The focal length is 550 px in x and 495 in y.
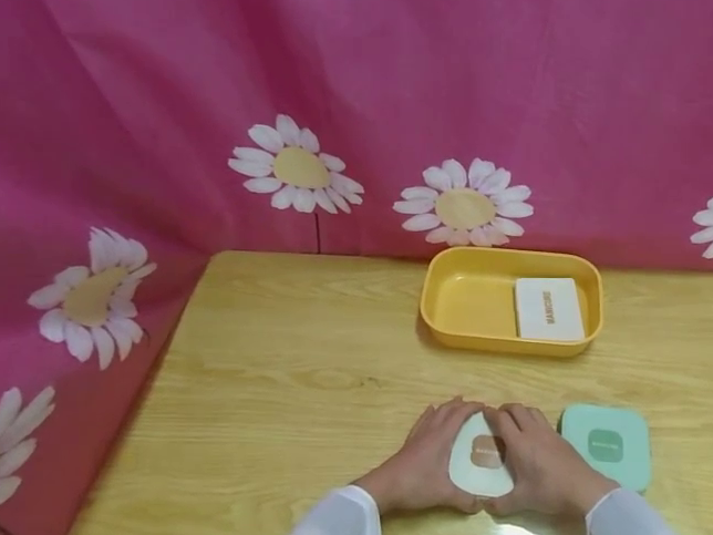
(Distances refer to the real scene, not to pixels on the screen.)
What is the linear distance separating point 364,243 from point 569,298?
0.323 metres

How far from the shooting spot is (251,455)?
0.714 m

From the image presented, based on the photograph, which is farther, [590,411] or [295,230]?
[295,230]

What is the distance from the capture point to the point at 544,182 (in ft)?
2.177

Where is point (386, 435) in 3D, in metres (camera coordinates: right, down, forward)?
(0.039, 0.227, 0.699)

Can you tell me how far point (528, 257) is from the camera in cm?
75.0

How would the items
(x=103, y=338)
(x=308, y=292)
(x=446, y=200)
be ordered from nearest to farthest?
(x=103, y=338) < (x=446, y=200) < (x=308, y=292)

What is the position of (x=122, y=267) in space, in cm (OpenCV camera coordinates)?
(-22.5, -0.2, 61.2)

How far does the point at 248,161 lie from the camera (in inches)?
28.83

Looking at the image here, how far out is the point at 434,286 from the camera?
767 millimetres

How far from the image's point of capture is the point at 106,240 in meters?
0.589

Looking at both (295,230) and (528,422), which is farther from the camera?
(295,230)

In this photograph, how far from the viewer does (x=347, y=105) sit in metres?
0.605

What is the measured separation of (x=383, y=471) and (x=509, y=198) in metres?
0.384

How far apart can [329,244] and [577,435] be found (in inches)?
18.81

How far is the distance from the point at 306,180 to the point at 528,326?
1.227 ft

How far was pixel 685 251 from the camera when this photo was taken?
0.726m

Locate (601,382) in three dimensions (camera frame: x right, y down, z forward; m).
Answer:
(0.321, 0.170, 0.693)

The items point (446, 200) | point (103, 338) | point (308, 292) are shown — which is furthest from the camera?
point (308, 292)

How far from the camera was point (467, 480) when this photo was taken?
23.88 inches

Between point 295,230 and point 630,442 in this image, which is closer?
point 630,442

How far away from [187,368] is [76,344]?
0.888 feet

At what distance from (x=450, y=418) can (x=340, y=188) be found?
0.352m
